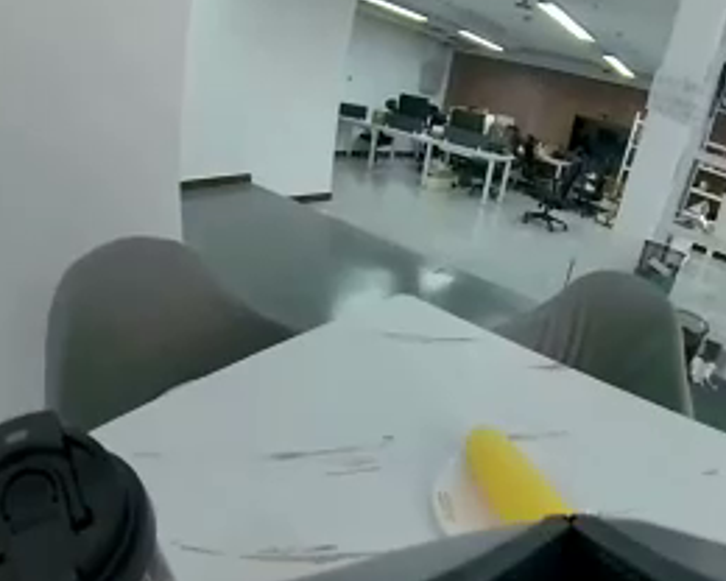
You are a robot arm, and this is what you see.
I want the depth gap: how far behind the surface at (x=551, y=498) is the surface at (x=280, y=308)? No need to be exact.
7 feet
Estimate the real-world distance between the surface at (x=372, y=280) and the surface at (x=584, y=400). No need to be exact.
8 feet
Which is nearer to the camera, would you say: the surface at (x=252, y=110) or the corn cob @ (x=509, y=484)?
the corn cob @ (x=509, y=484)
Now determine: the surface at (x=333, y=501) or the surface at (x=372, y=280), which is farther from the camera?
the surface at (x=372, y=280)
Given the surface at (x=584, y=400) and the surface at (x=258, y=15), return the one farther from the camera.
the surface at (x=258, y=15)
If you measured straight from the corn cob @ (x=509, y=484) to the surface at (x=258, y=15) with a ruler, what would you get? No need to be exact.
15 feet
